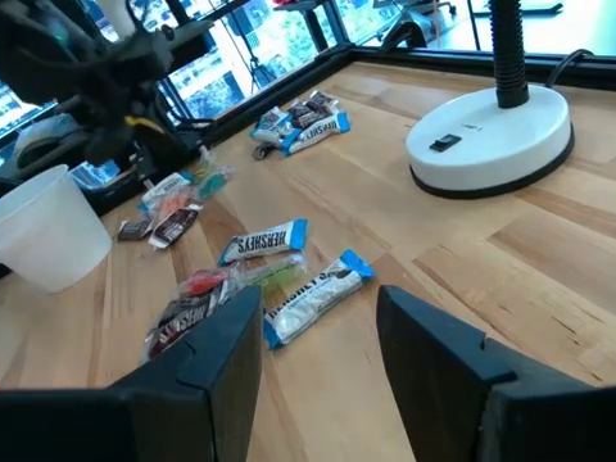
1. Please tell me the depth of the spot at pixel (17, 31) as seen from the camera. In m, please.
approx. 0.319 m
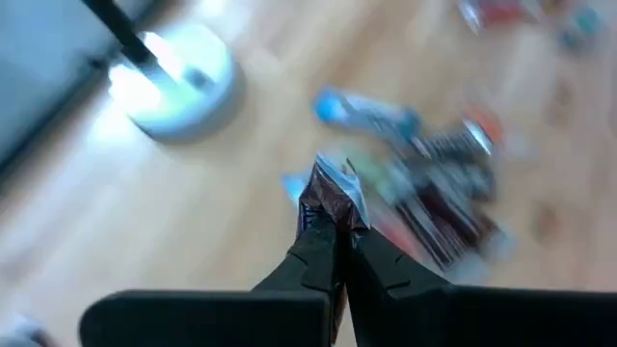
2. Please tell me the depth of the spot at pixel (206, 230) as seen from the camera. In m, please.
approx. 0.279 m
